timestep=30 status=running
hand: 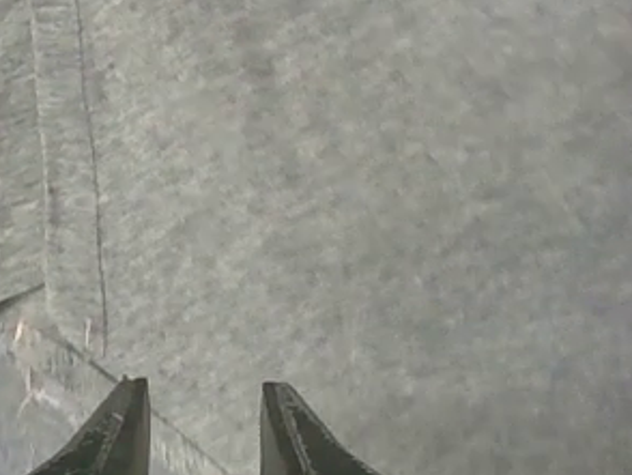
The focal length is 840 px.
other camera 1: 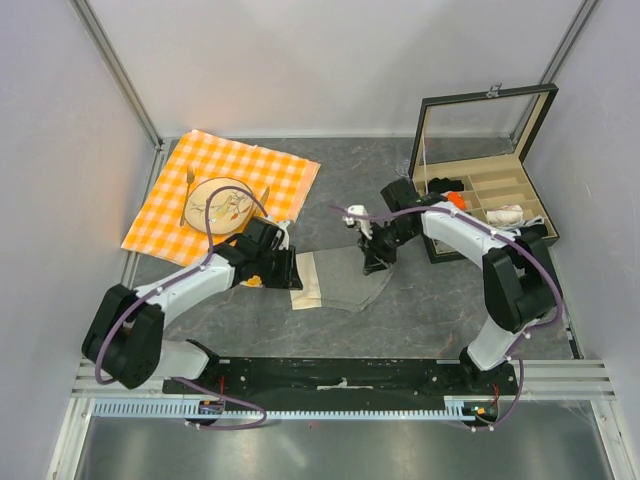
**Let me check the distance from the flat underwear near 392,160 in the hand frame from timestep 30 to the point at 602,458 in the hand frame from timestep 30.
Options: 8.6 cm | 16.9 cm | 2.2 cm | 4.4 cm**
8.6 cm

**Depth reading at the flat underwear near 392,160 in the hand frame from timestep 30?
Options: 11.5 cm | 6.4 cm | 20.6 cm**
20.6 cm

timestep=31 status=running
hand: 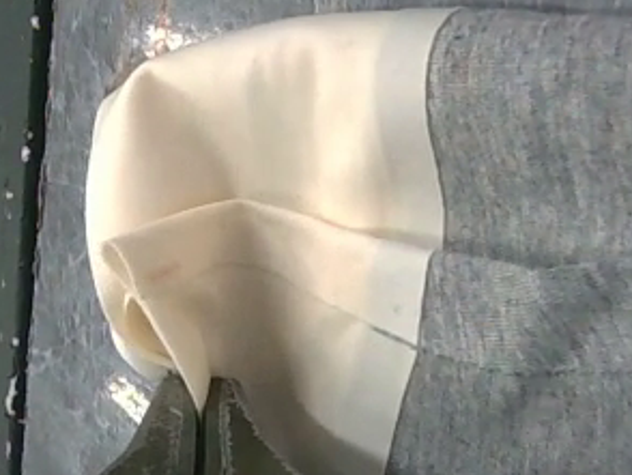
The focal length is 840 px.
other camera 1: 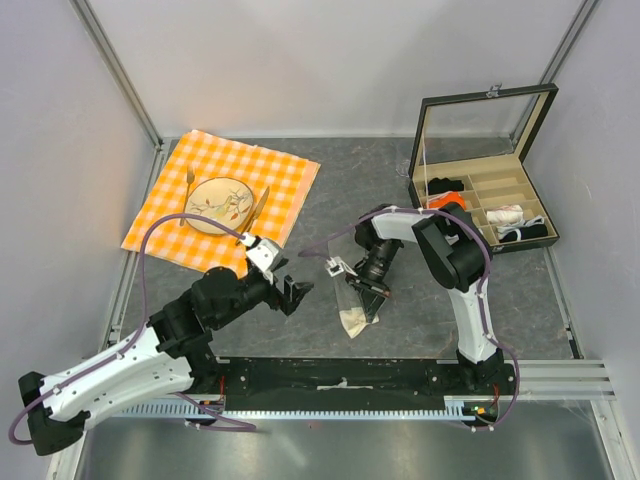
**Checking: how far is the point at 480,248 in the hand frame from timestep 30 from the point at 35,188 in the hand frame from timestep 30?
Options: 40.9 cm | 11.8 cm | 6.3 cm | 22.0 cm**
11.8 cm

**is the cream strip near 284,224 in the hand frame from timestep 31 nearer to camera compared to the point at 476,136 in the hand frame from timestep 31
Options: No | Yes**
No

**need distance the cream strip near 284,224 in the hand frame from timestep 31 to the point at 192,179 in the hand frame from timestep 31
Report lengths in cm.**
1.9 cm

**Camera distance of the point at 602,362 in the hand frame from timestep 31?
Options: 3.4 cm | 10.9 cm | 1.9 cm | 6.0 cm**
10.9 cm

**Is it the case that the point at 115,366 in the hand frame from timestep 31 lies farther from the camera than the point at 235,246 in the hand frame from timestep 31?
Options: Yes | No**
Yes

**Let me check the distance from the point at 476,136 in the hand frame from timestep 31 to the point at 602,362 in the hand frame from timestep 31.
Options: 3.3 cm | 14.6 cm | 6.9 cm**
3.3 cm

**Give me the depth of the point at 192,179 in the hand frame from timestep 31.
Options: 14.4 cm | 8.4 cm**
14.4 cm

